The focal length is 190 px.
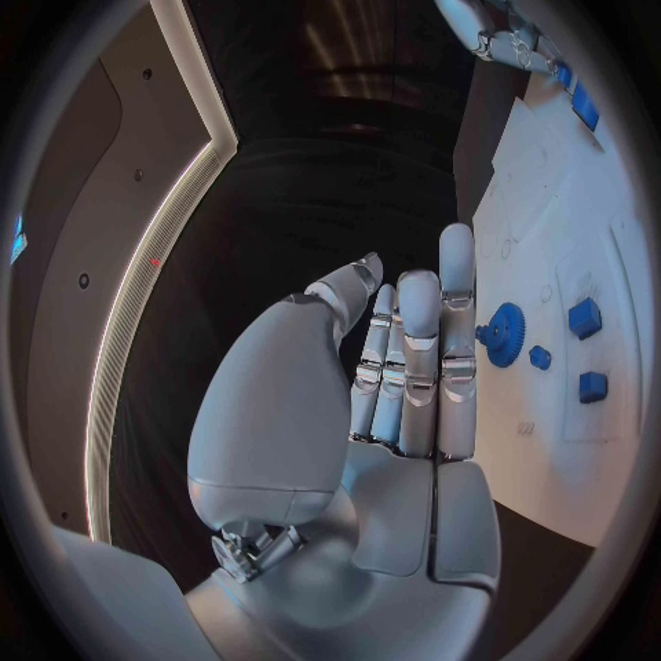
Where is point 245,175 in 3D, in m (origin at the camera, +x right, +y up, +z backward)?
(-0.621, 0.896, -1.079)

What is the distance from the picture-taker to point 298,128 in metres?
1.10

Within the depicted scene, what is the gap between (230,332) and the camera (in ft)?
2.31

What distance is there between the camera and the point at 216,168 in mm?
1250

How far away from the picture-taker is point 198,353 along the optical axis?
0.72 m

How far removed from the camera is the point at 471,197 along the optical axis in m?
0.30

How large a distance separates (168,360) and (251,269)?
0.61 meters

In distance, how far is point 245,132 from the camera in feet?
4.21

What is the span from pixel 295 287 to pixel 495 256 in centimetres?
61.5

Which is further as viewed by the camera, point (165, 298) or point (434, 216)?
point (165, 298)

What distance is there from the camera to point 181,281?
0.90 meters

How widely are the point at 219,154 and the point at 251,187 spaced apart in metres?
0.84

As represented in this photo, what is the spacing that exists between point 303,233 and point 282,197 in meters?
0.29

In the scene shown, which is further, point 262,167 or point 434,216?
point 262,167

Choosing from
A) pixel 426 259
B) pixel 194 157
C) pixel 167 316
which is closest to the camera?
pixel 426 259

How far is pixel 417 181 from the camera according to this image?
29.07 inches

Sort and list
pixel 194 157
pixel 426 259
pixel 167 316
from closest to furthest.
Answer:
1. pixel 426 259
2. pixel 167 316
3. pixel 194 157

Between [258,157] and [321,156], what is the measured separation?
59.1cm

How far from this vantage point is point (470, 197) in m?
0.31

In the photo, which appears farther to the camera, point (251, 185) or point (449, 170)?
point (251, 185)

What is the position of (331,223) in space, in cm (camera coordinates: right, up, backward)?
(-0.4, 36.4, -74.0)

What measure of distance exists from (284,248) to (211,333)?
0.45 metres

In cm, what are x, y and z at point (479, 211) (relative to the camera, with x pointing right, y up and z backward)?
(28.3, 18.3, -26.0)
